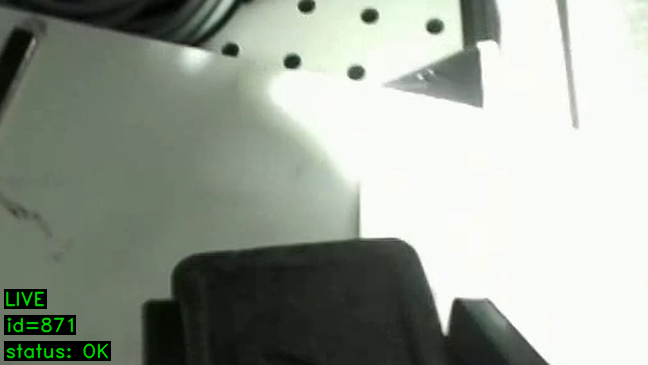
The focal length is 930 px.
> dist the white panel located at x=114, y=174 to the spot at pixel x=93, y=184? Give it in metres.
0.008 m
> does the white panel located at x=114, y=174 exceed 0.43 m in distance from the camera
No
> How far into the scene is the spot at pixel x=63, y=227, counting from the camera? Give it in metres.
0.305 m
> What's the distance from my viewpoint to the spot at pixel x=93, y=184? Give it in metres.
0.310 m
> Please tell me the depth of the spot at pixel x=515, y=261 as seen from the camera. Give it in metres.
0.302 m
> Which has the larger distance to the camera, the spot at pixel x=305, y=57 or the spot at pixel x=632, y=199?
The spot at pixel x=305, y=57
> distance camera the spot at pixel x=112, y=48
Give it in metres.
0.327 m
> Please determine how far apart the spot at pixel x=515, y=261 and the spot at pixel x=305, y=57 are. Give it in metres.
0.132 m
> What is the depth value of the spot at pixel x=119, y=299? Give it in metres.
0.297 m
